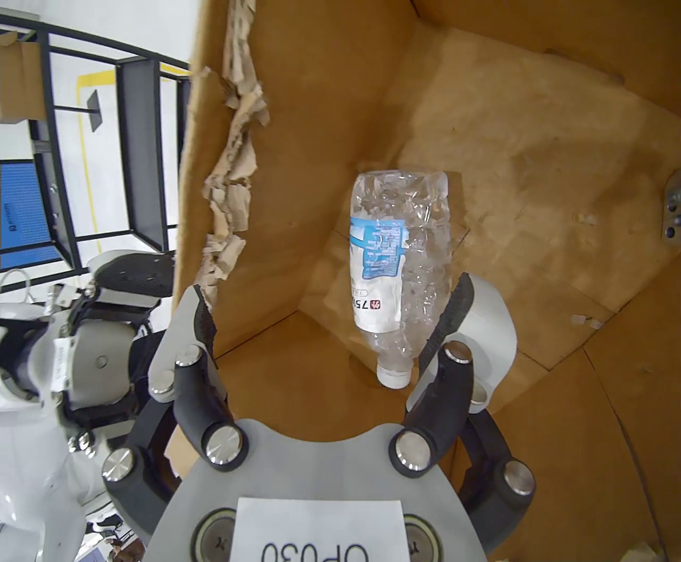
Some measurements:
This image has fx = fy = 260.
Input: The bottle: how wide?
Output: 0.077m.
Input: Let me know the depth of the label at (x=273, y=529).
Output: 0.044m.
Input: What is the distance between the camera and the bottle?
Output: 0.182m.
